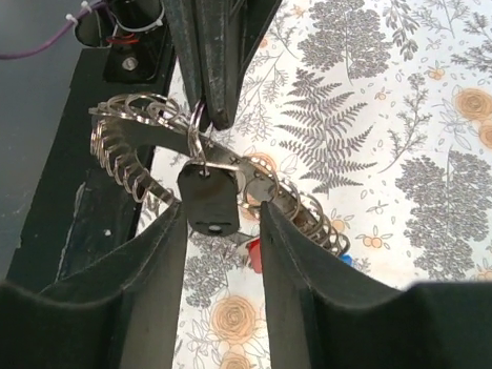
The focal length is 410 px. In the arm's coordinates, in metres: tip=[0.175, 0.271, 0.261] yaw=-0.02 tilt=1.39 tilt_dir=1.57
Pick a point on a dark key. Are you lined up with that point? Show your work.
Dark key: at (208, 187)
Where the gripper would land if lowered straight down: (227, 225)
Gap right in the image ≈ -0.005 m
Gap up in the image ≈ 0.010 m
Image right, in the arm's axes = (cos(yaw), sin(yaw)) = (cos(-0.02), sin(-0.02)) = (1.000, -0.020)
Image up, in the arm's axes = (-sin(yaw), cos(yaw)) = (0.020, 1.000)
Move = gap right × image right + gap up × image up = -0.005 × (1.000, -0.020) + 0.010 × (0.020, 1.000) = (-0.005, 0.010) m
Target = tip + move = (0.175, 0.271) + (-0.005, 0.010) = (0.170, 0.281) m
Distance to move = √((-0.005)² + 0.010²) = 0.011 m
Lined up (within 0.02 m)? 0.011 < 0.02, so yes
